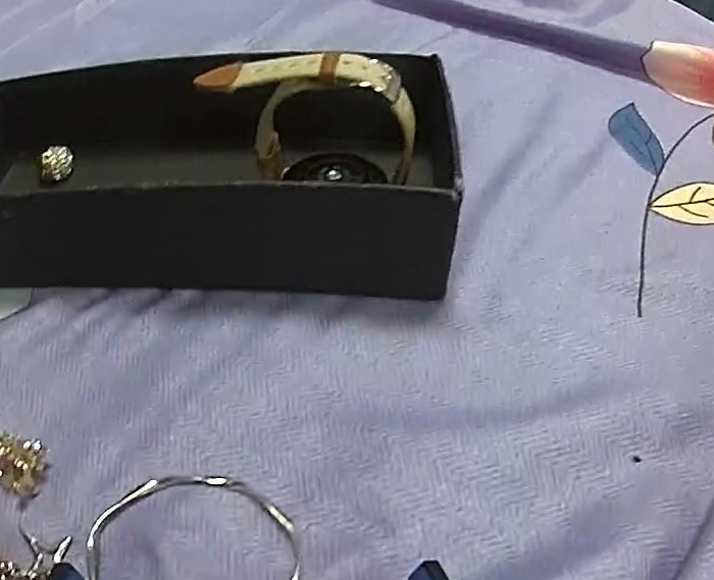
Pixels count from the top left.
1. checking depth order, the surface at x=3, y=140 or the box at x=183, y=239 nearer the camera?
The box at x=183, y=239
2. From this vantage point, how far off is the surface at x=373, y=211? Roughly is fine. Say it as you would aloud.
Eighteen centimetres
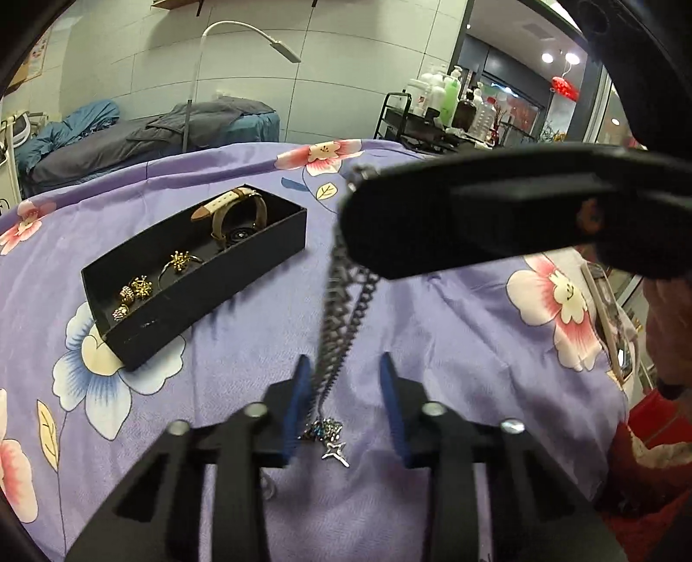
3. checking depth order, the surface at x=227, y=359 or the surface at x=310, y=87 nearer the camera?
The surface at x=227, y=359
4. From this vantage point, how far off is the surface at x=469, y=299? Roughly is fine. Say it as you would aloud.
Twenty-two centimetres
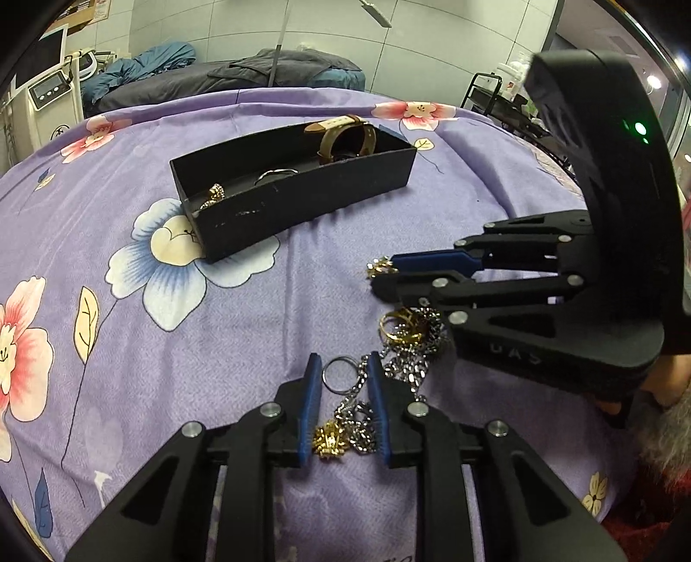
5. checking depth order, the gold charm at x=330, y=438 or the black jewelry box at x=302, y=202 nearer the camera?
The gold charm
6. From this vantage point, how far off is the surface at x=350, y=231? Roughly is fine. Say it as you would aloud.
Nineteen centimetres
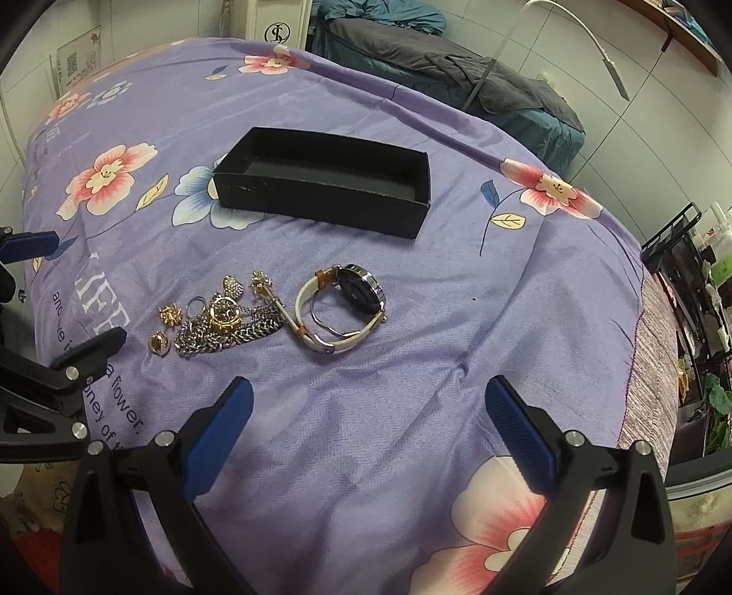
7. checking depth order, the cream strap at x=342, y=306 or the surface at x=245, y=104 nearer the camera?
The cream strap at x=342, y=306
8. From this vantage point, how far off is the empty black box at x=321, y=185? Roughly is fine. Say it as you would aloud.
Twenty-two centimetres
